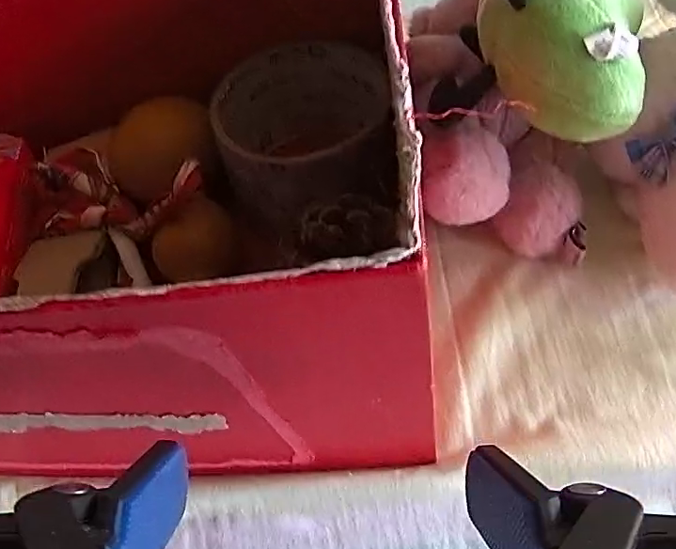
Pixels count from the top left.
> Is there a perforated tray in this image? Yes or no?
No
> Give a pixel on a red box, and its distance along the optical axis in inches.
<105, 370>, 7in
